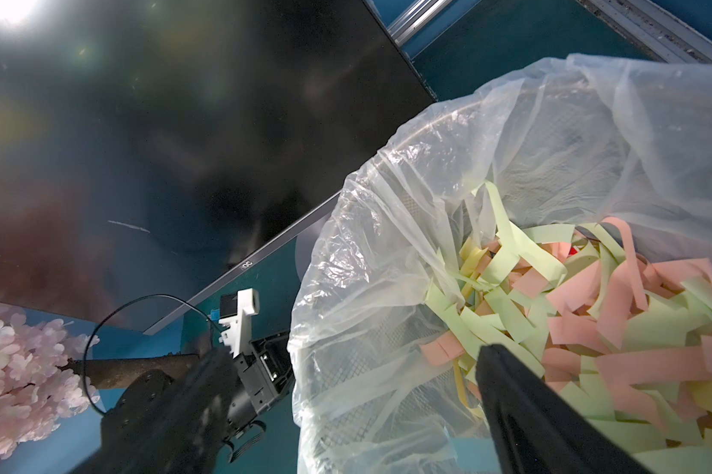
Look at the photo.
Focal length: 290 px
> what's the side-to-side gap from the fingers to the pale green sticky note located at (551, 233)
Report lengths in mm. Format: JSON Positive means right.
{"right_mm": 184}
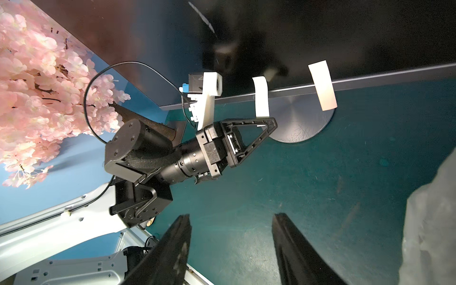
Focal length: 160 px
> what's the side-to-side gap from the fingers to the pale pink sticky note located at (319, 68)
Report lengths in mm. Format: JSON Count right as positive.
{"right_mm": 112}
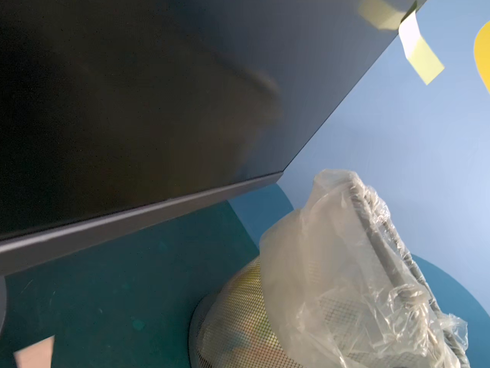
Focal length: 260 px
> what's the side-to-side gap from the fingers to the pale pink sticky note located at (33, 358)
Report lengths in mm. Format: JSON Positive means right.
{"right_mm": -194}
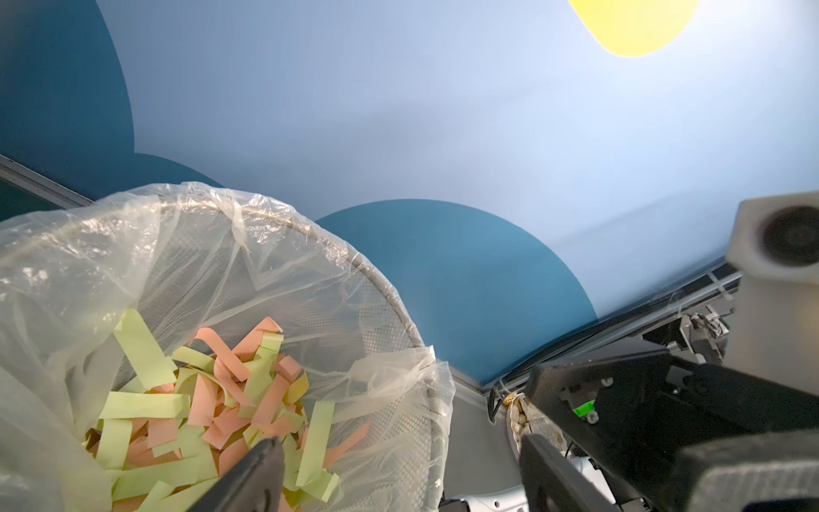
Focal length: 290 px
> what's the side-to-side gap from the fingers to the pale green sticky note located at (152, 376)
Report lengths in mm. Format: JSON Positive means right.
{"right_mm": -201}
